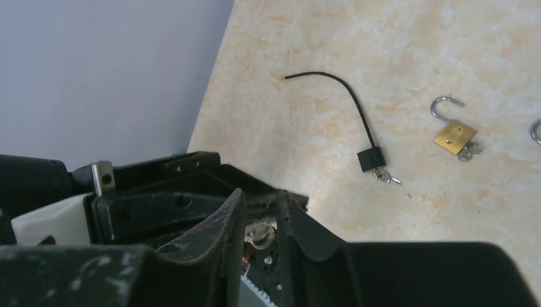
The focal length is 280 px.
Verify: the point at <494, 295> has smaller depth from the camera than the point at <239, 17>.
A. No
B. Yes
B
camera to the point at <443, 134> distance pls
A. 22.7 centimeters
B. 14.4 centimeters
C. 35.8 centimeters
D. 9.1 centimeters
C
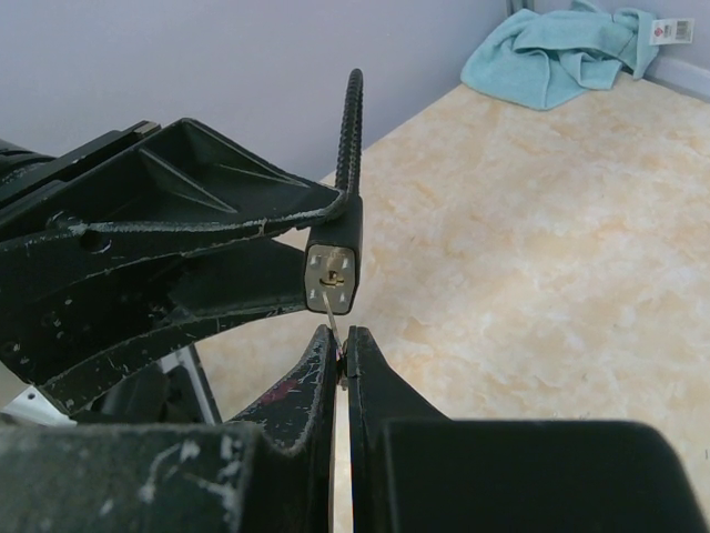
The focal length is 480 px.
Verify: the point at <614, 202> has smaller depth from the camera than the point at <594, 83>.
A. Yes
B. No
A
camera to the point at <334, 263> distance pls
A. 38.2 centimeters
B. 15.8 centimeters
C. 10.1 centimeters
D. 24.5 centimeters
B
